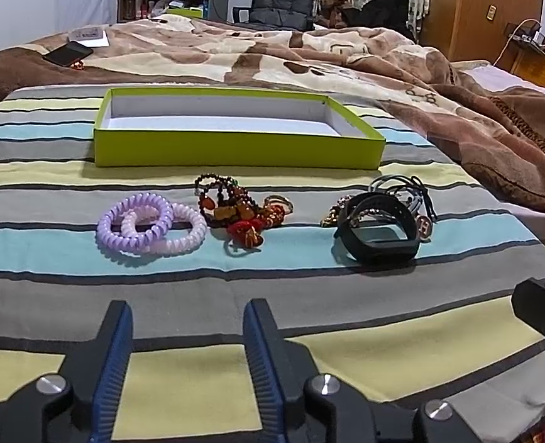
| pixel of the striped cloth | 3,282 |
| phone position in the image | 69,54 |
